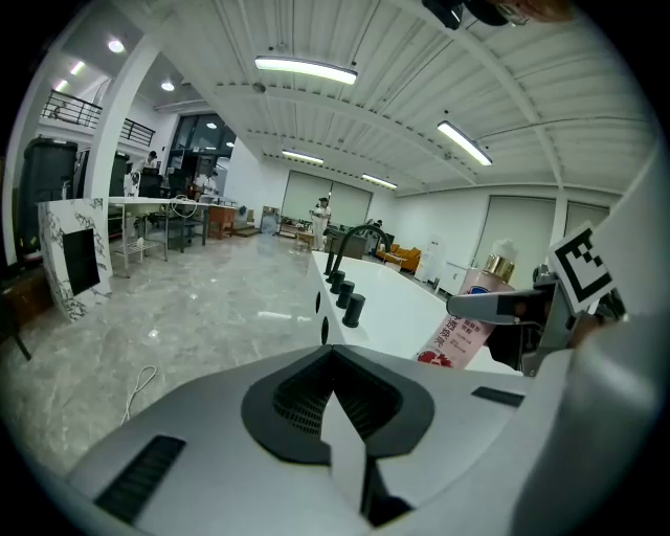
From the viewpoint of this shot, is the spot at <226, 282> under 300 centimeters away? Yep
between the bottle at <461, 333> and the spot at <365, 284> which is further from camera The spot at <365, 284>
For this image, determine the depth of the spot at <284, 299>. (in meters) 1.577 meters
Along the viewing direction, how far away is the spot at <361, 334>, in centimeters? 39.1 centimeters
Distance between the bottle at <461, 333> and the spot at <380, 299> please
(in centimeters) 49.5 centimeters
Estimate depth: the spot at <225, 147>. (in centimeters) 457.6 centimeters
